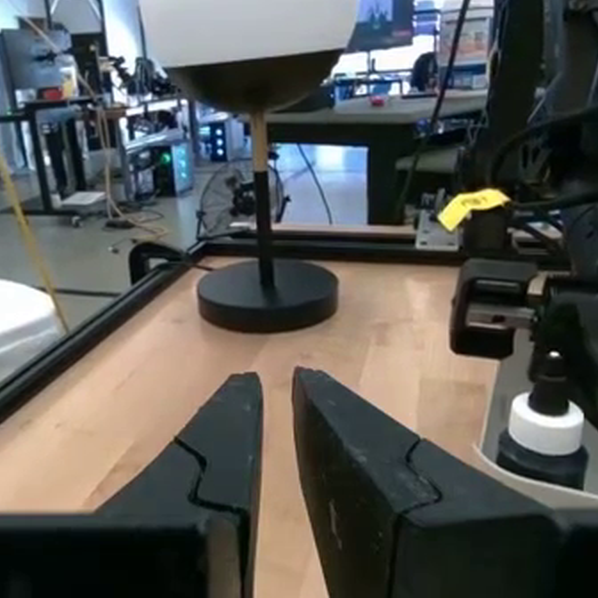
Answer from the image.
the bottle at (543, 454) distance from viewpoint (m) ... 0.27
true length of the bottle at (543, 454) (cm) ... 6
